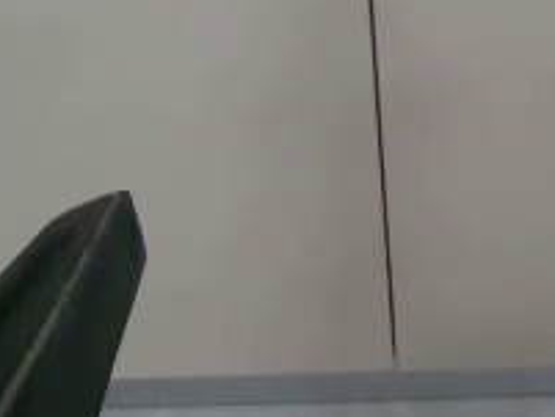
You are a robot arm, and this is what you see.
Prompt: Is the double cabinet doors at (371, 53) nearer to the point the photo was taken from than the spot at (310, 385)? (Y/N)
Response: Y

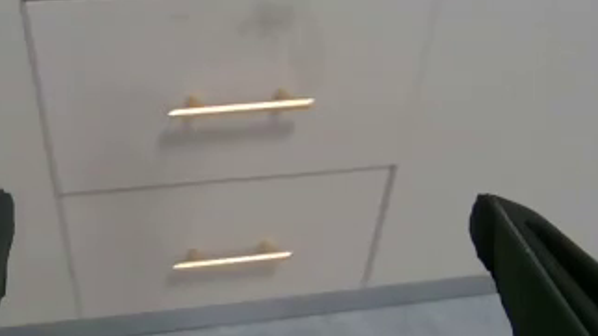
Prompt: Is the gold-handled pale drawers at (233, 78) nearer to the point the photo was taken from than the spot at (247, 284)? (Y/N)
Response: Y

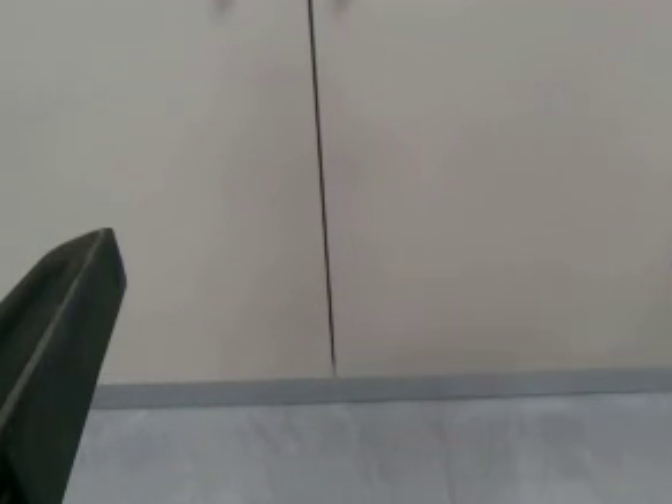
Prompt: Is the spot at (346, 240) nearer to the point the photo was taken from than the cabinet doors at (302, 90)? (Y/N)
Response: N

